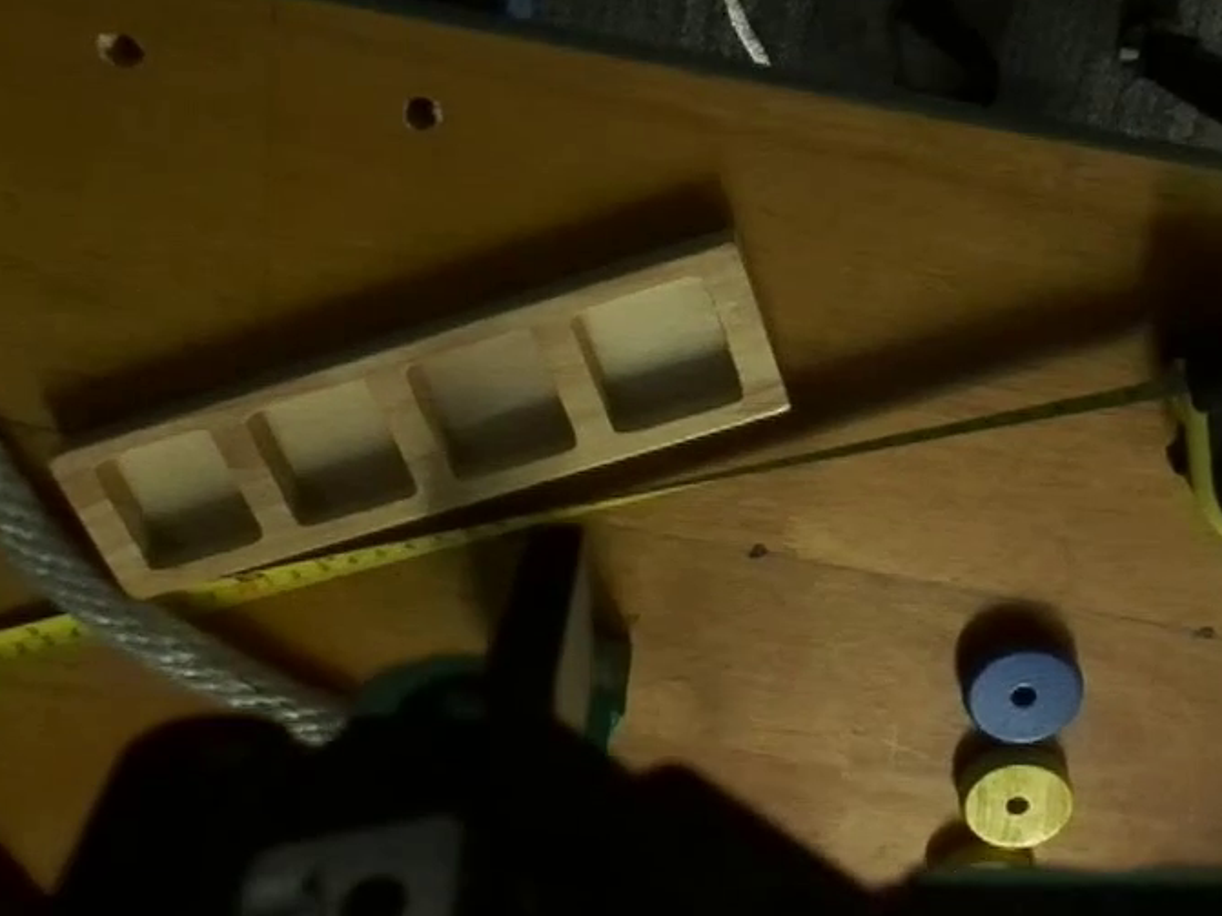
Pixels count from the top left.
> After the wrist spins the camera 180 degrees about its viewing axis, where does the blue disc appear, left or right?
left
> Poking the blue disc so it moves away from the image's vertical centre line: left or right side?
left
